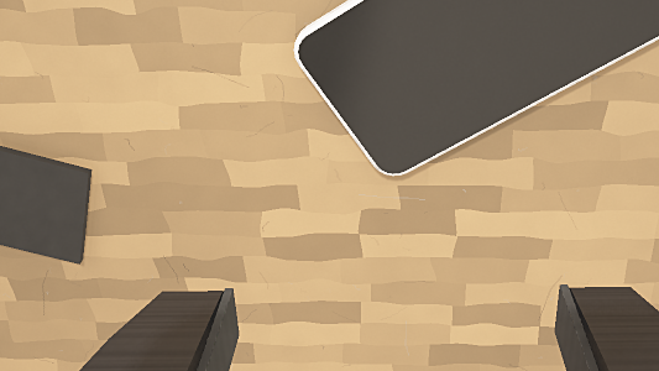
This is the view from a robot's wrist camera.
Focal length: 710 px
**Along the gripper's pointing direction, would the phone at pixel (518, 4) lie beyond a 150 mm advance?**
Yes.

**Please say distance from gripper finger tip until the tile at pixel (27, 200).**
295 mm.

**Left of the end effector or right of it, where's the phone at pixel (518, 4)?**
Right.

